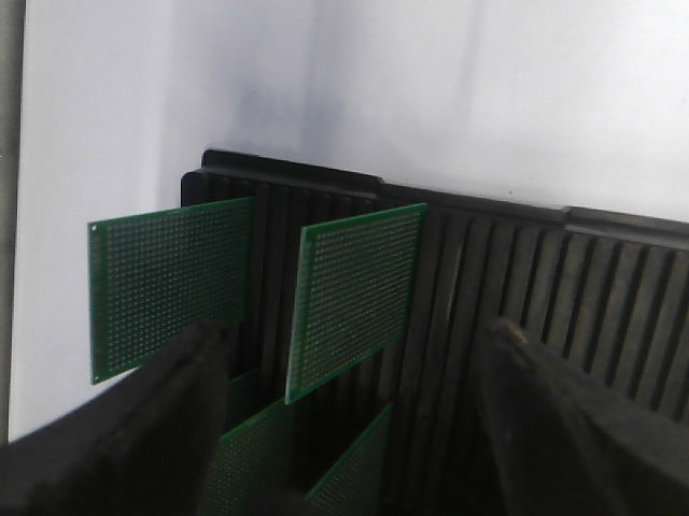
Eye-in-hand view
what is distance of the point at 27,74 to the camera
~29.1 cm

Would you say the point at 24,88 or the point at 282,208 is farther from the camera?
the point at 24,88

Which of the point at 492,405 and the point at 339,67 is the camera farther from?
the point at 339,67

